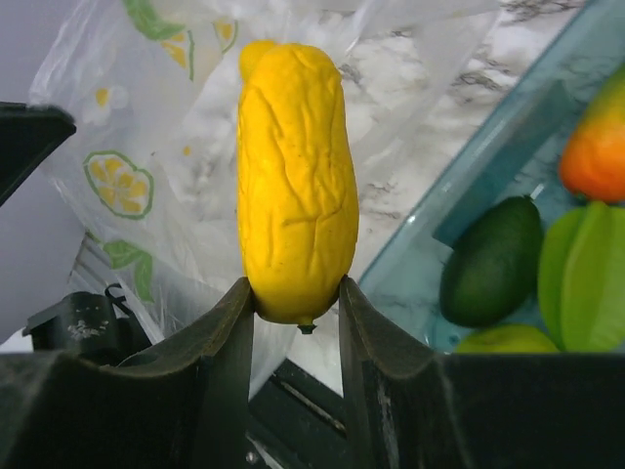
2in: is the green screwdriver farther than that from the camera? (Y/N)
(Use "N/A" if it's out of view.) N/A
